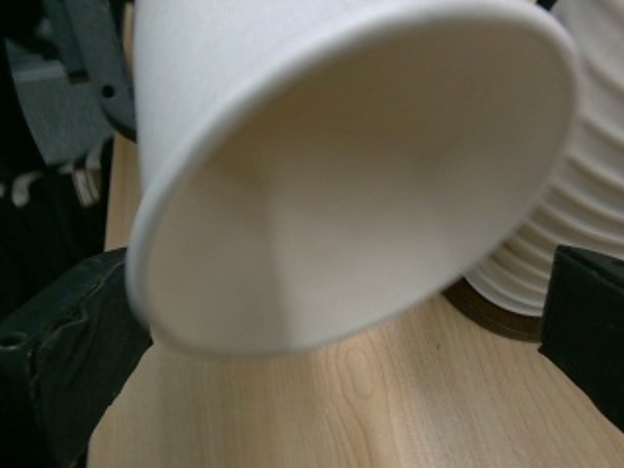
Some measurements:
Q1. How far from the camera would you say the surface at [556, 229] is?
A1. About 0.152 metres.

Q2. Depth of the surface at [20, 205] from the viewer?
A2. About 0.313 metres.

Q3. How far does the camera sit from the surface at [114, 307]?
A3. About 0.069 metres.

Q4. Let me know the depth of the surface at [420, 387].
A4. About 0.204 metres.

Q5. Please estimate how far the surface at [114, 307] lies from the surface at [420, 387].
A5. About 0.171 metres.

